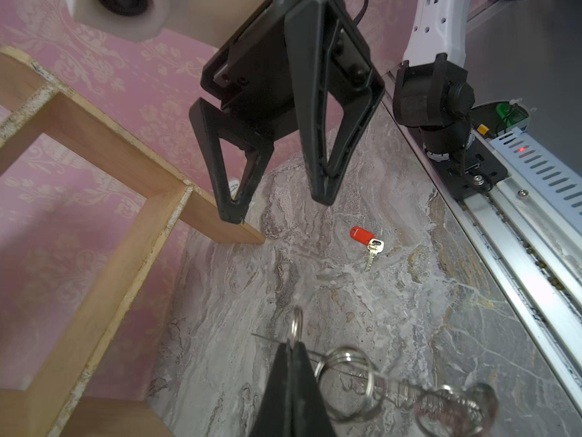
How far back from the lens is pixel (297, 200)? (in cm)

58.6

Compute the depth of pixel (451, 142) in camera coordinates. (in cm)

36.3

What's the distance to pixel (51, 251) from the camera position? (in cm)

55.2

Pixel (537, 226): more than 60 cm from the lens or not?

no

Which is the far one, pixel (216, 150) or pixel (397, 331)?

pixel (397, 331)

